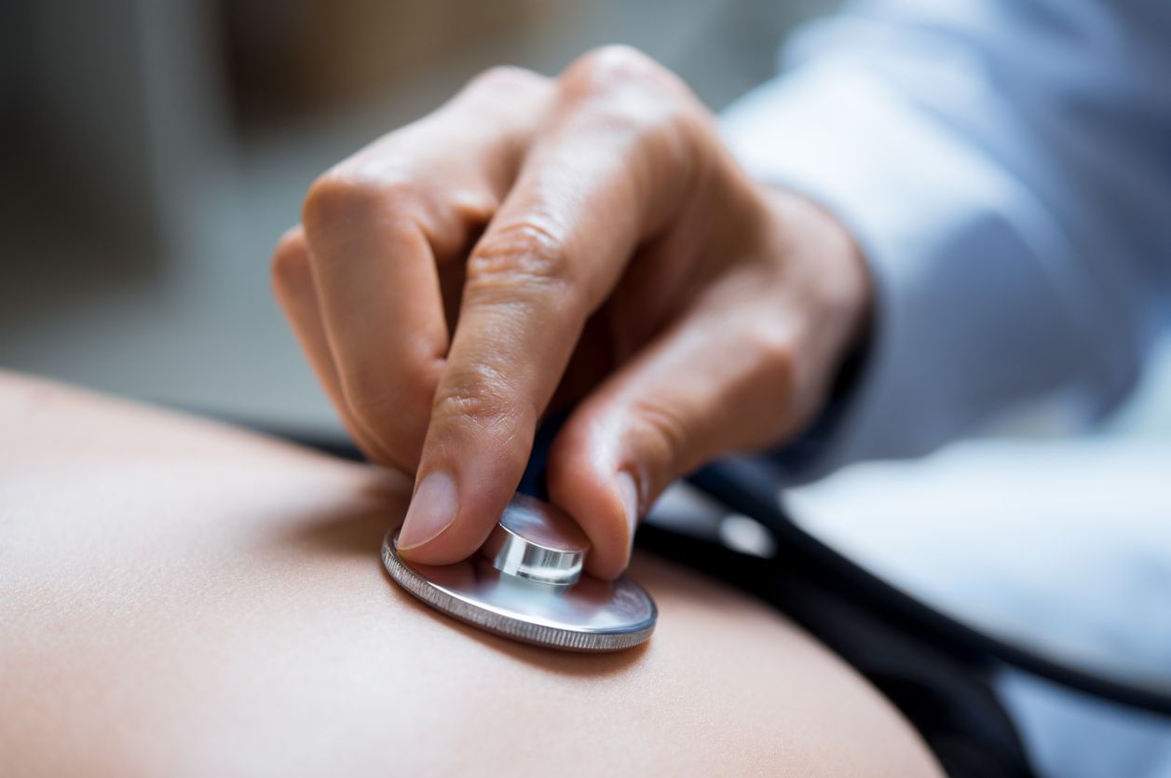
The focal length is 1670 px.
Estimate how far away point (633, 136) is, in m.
0.34
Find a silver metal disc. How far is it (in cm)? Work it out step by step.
Pixel: (529, 604)
Edge pixels: (387, 571), (654, 629)
Span in pixels = √((654 - 387)² + (629 - 571)²) = 273 px
Physical span ≈ 4.4 cm
Depth = focal length × physical span / span in pixels = 1670 × 4.4 / 273 = 26.9 cm
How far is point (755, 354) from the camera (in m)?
0.36
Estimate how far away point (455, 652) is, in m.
0.26
